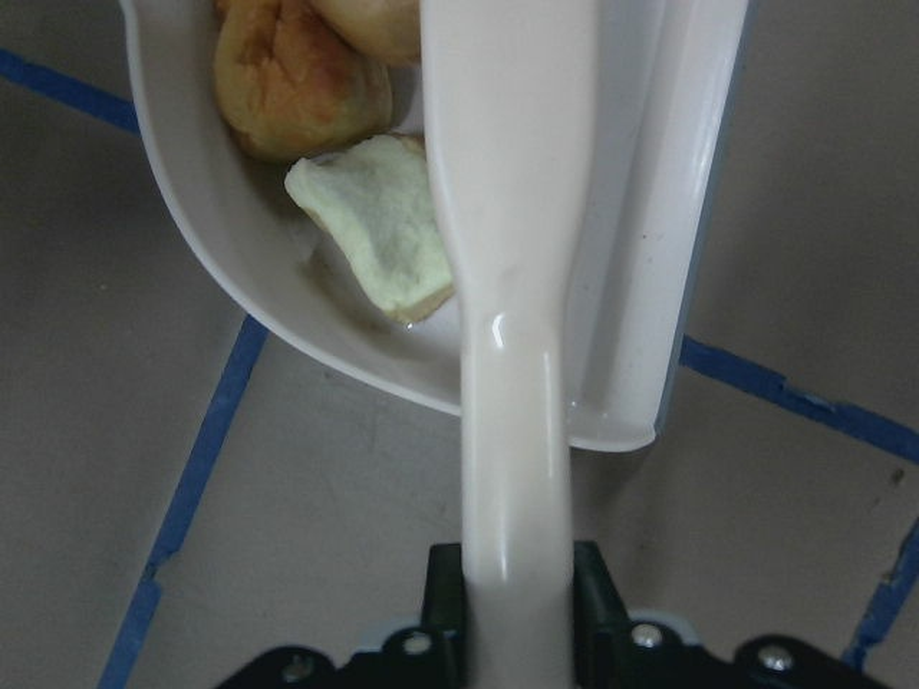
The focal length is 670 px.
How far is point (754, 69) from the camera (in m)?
0.226
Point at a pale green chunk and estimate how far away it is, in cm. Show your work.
Location: (381, 237)
Opposite edges: (349, 150), (407, 326)
Size in the image = √((407 − 349)² + (326 − 150)²) = 185 px
Actual size ≈ 6.0 cm
Depth = focal length × actual size ÷ size in the image = 670 × 6.0 ÷ 185 = 21.7 cm
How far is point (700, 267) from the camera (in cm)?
23.4
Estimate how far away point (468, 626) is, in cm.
13.9
